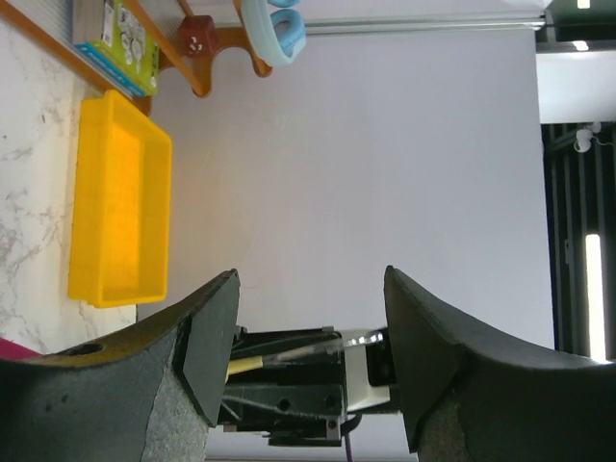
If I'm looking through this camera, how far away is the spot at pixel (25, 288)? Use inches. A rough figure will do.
21 in
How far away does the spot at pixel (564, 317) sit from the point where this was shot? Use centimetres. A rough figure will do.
258 cm
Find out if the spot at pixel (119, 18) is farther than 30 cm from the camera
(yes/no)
yes
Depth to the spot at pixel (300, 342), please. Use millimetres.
270 mm
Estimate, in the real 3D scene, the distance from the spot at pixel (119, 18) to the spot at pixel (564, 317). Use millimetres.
2995 mm
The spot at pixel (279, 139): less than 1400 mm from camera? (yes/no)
yes
